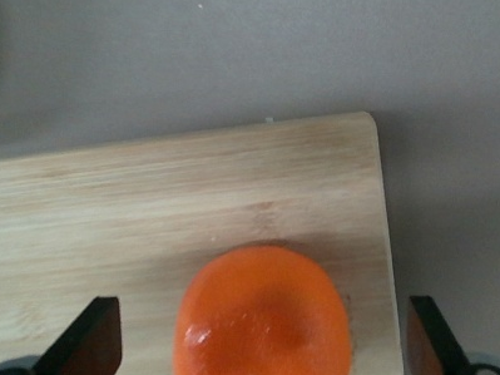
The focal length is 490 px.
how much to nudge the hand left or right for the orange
0.2 cm left.
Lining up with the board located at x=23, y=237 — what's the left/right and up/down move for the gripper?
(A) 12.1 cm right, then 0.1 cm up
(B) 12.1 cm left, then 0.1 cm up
(B)
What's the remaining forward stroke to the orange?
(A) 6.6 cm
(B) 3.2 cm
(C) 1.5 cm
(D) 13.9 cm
(C)
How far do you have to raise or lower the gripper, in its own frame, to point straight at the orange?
1.9 cm down.
